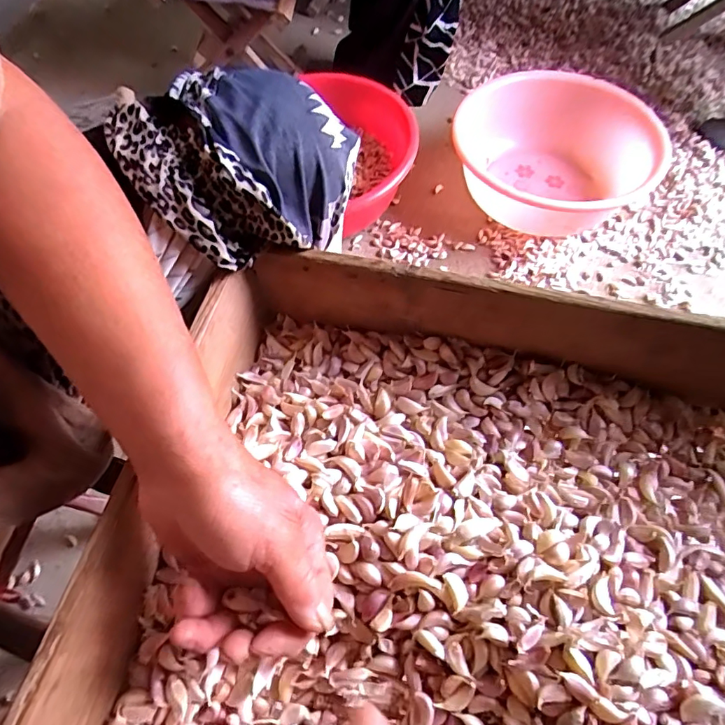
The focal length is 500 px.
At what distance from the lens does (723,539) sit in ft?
1.151

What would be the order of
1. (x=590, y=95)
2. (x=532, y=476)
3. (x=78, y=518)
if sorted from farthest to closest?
(x=590, y=95) → (x=78, y=518) → (x=532, y=476)

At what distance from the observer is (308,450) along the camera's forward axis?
35.7 centimetres

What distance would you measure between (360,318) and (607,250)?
67.9 cm

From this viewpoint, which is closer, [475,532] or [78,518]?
[475,532]

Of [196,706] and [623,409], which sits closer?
[196,706]

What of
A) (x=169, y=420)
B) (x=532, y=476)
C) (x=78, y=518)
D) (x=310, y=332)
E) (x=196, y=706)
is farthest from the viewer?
(x=78, y=518)

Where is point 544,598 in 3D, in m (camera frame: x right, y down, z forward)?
(0.114, 0.147, 0.310)

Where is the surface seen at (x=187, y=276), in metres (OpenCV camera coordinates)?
(-0.122, -0.061, 0.349)

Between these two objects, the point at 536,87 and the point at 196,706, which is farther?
the point at 536,87

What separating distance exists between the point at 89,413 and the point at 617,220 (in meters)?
0.925

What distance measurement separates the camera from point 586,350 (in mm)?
366

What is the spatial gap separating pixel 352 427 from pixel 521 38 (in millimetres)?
1193

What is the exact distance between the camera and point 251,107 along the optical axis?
32.5 cm

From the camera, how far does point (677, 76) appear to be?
1.114 meters

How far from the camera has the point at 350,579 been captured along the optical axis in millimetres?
322

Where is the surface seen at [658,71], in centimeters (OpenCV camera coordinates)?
(64.6, -63.6, 108.7)

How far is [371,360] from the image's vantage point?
40.6 cm

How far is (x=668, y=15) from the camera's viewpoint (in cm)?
119.2

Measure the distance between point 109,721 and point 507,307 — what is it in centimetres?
36.5

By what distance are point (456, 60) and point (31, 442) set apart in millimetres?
1290

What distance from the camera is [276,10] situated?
0.908 metres

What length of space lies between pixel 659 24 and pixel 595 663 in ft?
4.685
